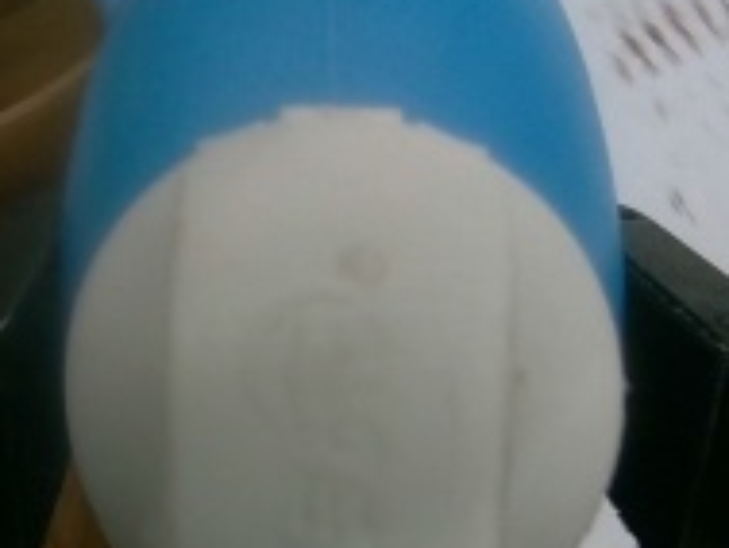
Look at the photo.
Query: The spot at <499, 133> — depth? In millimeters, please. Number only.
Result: 71
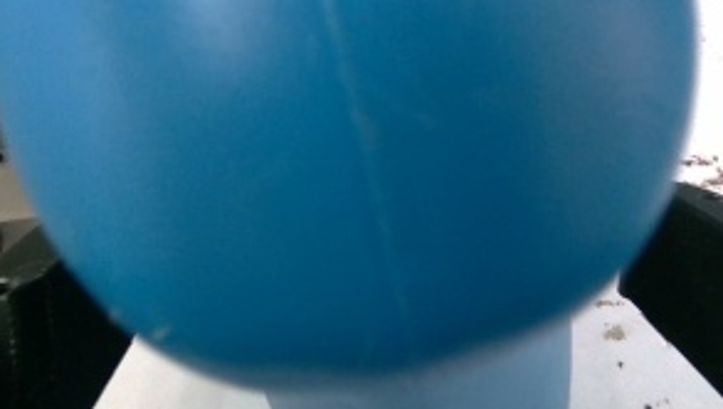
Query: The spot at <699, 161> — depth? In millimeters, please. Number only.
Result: 206
